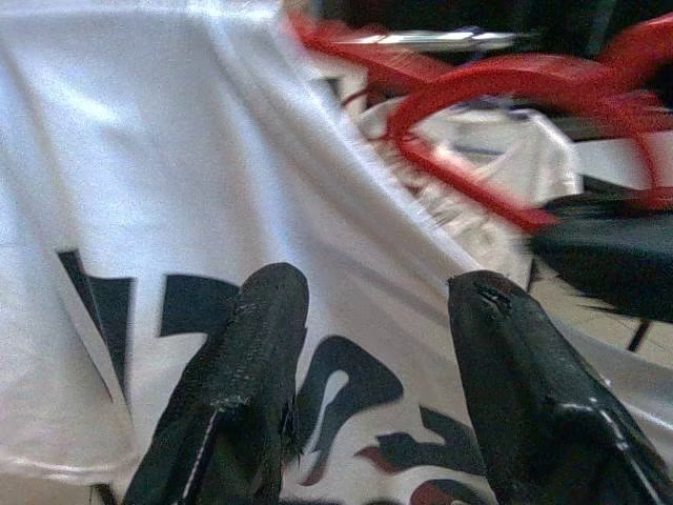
From where this photo was taken, how far away is the spot at <509, 376> (millimeters)? 66
What is the depth value of the spot at <246, 32> (millimeters)? 125
What is the Euclidean distance between the spot at <257, 152> and the spot at <246, 32> (millimeters)? 38
What is the distance between the spot at <290, 359> and the spot at <398, 379>, measured point to point (millimeters)? 101
Depth estimate for the spot at <257, 152>, please. Report lengths in millimeters. 148
